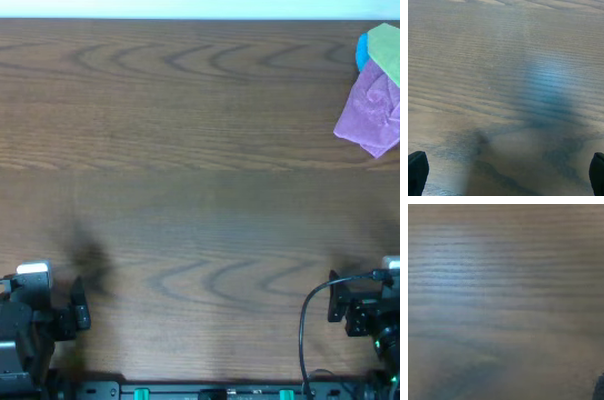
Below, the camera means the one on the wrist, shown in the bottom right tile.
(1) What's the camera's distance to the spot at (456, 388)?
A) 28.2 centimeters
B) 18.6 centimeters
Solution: B) 18.6 centimeters
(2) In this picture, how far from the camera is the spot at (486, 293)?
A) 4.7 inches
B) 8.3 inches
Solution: B) 8.3 inches
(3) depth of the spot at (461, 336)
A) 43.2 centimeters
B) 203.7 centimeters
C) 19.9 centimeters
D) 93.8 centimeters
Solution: C) 19.9 centimeters
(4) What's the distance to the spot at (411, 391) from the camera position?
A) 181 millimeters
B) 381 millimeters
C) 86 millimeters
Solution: A) 181 millimeters
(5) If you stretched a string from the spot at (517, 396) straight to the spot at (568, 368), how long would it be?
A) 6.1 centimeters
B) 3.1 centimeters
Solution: B) 3.1 centimeters
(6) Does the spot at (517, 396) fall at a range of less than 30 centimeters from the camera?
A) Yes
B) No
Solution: A) Yes
